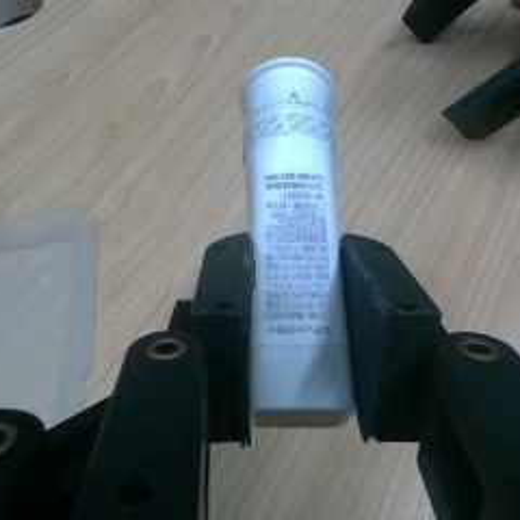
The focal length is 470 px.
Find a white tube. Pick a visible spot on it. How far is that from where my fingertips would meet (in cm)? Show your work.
Where the fingertips would meet: at (291, 291), depth ≈ 11.4 cm
White tube: at (291, 217), depth ≈ 10.3 cm
Ahead = object depth − fingertip depth = 10.3 − 11.4 = -1.1 cm
Right of the fingertips ≈ -0.1 cm
Down from the fingertips ≈ -1.7 cm
Distance = √(ahead² + right² + down²) = √((-1.1)² + (-0.1)² + (-1.7)²) = 2.0 cm
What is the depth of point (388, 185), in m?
0.218
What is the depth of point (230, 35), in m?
0.298
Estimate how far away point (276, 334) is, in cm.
9.2
